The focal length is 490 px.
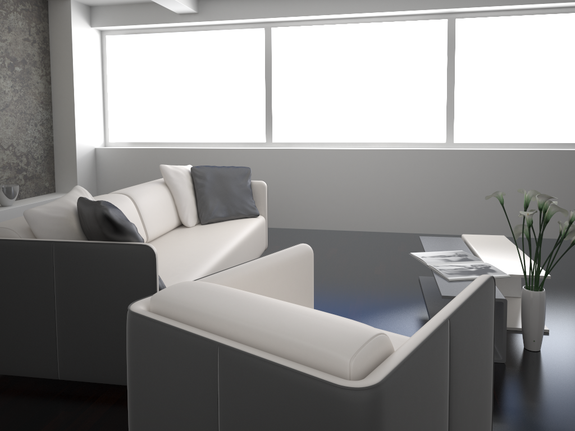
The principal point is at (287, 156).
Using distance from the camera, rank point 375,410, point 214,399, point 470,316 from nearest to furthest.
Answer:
point 375,410 → point 214,399 → point 470,316

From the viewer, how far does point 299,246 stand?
1983 millimetres

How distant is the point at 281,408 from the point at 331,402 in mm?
129

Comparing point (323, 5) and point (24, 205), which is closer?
point (24, 205)

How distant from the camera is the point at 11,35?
4.90 m

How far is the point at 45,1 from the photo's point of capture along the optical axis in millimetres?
5371

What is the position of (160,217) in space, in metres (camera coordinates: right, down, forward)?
(-0.89, 0.43, 3.46)

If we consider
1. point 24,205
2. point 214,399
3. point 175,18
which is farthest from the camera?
point 175,18

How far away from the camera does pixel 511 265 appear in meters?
2.87

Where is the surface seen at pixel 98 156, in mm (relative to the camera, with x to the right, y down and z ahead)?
(-2219, 1, 5805)

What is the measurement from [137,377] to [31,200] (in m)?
4.31

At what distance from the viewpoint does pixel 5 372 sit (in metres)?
2.18

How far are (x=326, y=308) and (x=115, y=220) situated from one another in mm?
1564

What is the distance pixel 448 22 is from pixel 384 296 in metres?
3.10

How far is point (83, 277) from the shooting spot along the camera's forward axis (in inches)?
81.8

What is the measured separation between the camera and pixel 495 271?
2722mm

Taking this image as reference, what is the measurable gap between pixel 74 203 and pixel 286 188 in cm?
307

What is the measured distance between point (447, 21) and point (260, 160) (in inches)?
96.1

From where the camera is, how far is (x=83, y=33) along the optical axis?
219 inches

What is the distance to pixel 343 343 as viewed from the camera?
102 cm

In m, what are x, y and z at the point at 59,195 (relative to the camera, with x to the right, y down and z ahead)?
(-2.45, 0.42, 5.31)

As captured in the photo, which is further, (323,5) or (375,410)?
(323,5)
